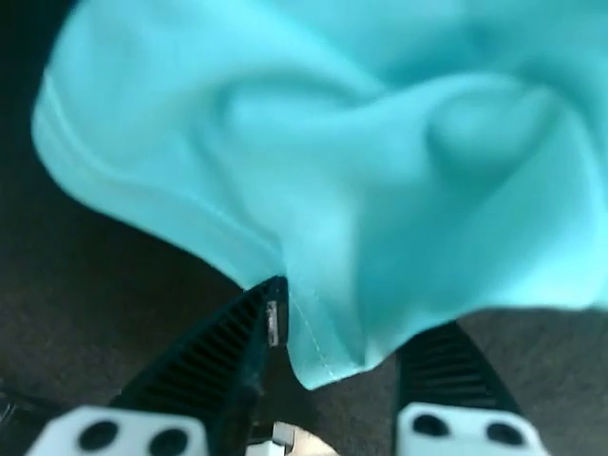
[request] Please report the distance between the lens and the surface at column 423, row 232.
A: 0.06m
B: 0.46m
C: 0.24m
D: 0.12m
[reply] D
[request] Please report the distance between the lens and the surface at column 132, row 423.
A: 0.02m
B: 0.05m
C: 0.03m
D: 0.07m
[reply] D
[request] Please report the distance between the lens and the surface at column 291, row 176.
A: 0.30m
B: 0.48m
C: 0.12m
D: 0.18m
[reply] C
[request] Please report the distance between the lens and the surface at column 222, row 175.
A: 0.06m
B: 0.12m
[reply] B
[request] Please report the distance between the lens and the surface at column 436, row 374.
A: 0.09m
B: 0.02m
C: 0.04m
D: 0.01m
[reply] A
[request] Please report the distance between the lens and the surface at column 148, row 183.
A: 0.12m
B: 0.40m
C: 0.22m
[reply] A
[request] What is the distance between the camera and the surface at column 272, row 294?
A: 0.40m
B: 0.07m
C: 0.22m
D: 0.12m
[reply] D
[request] Could you tell me how far apart the surface at column 222, row 175 and the surface at column 436, row 374 really are?
A: 0.07m
B: 0.03m
[reply] A
